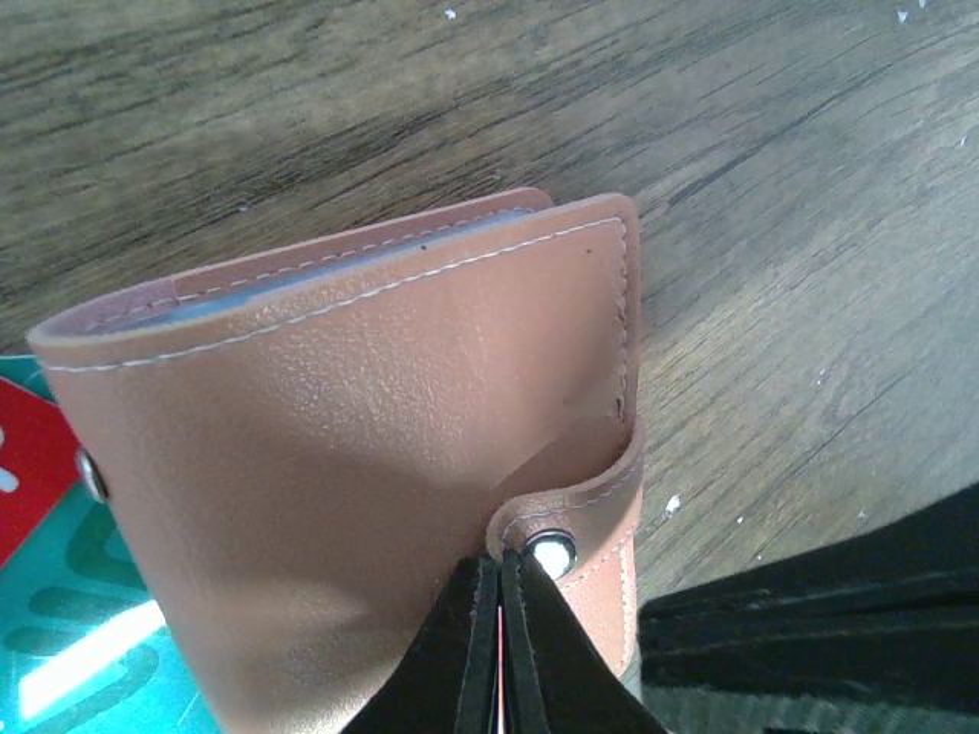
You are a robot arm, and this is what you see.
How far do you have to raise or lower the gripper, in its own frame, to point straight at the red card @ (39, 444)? I'd say 3.5 centimeters up.
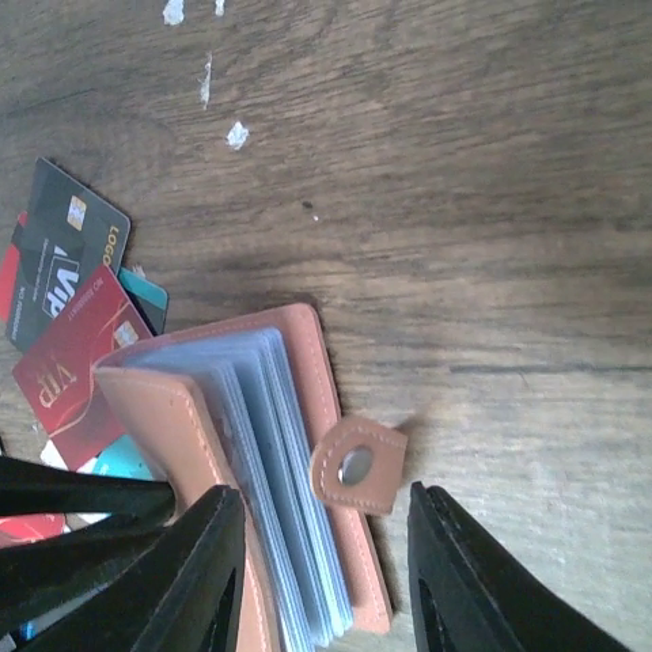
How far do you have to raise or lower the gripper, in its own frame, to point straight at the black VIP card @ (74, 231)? I'd say 1.9 centimeters up.
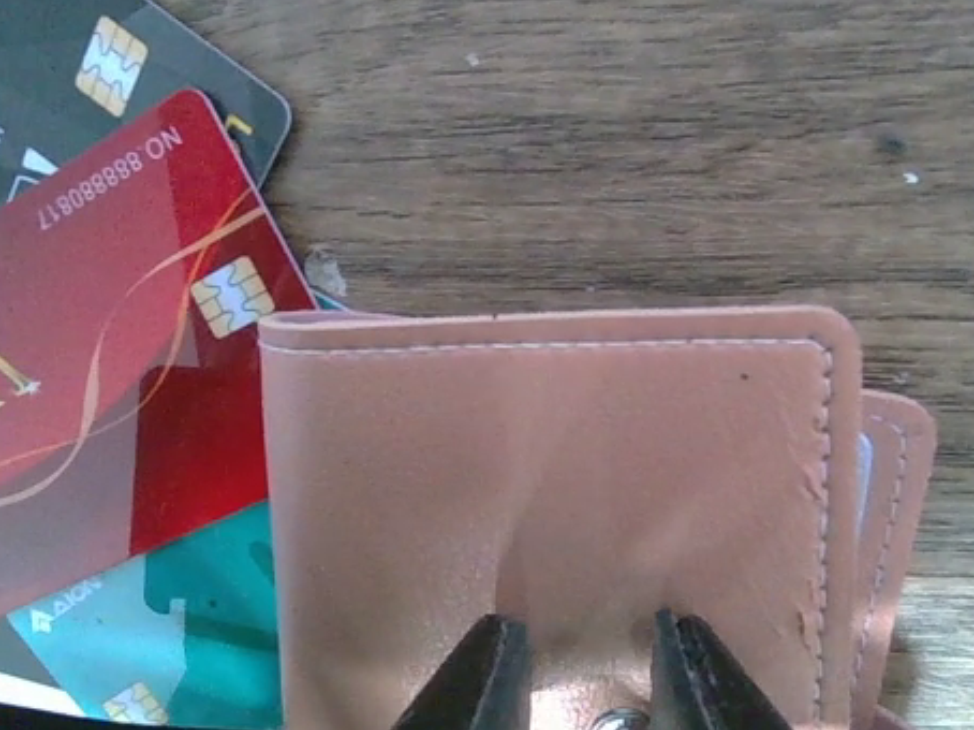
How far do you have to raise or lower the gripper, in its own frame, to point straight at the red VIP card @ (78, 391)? I'd say 1.4 centimeters up.
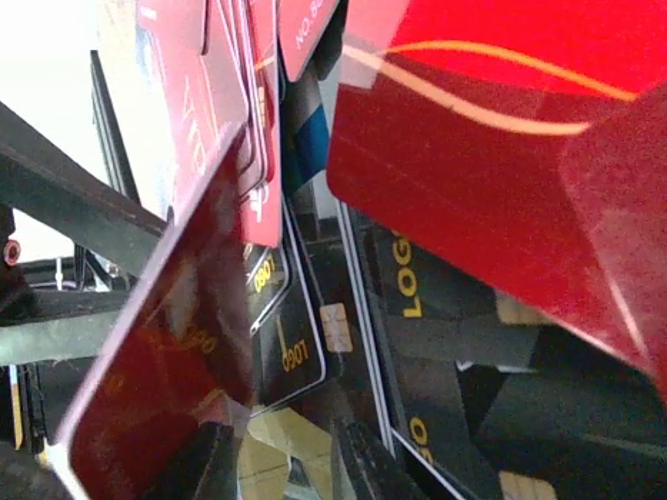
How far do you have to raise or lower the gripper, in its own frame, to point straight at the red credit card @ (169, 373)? I'd say 2.2 centimeters up.
